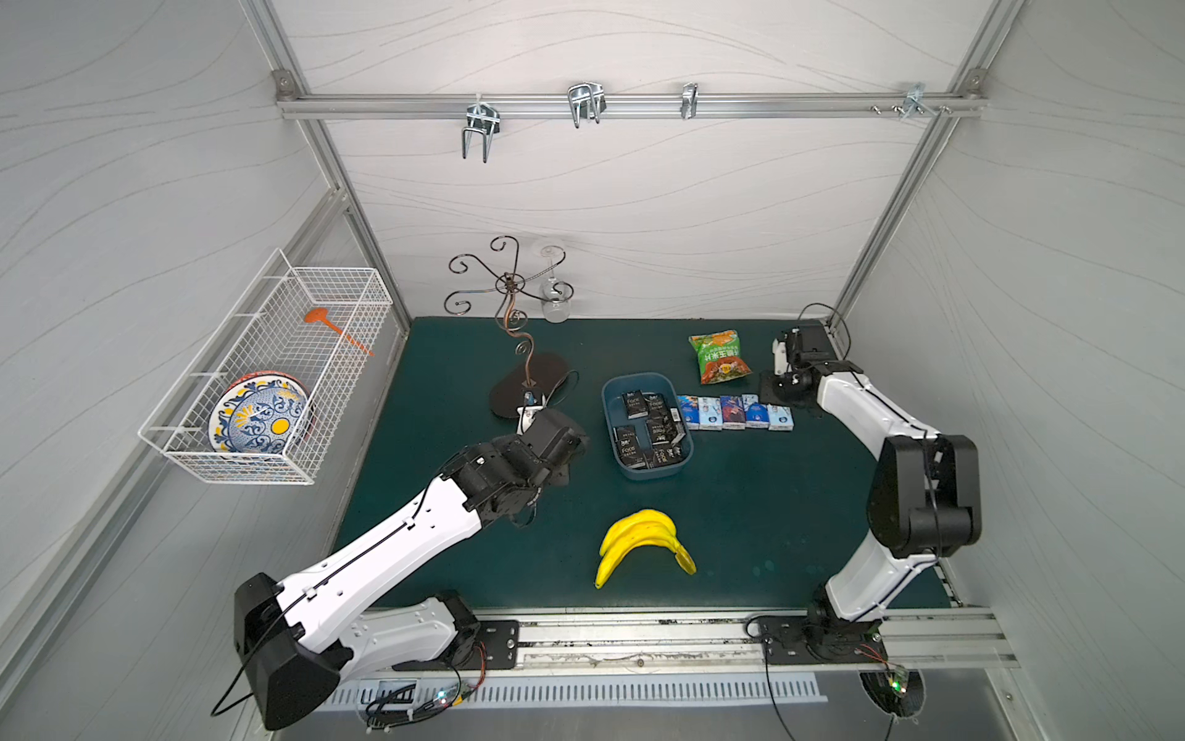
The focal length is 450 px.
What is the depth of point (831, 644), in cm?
69.5
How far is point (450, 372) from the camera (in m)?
1.112
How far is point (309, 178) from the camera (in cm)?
88.2
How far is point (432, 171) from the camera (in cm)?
94.3
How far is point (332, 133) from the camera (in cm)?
88.1
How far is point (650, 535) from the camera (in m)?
0.819
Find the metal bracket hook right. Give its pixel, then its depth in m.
(915, 100), 0.781 m
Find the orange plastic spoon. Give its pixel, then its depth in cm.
(319, 313), 79.7 cm
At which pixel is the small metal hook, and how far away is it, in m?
(687, 107), 0.794 m
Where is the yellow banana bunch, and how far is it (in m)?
(647, 526), 0.821 m
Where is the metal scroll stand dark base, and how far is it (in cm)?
(540, 379), 108.9 cm
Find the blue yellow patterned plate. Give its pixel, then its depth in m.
(263, 412), 0.637 m
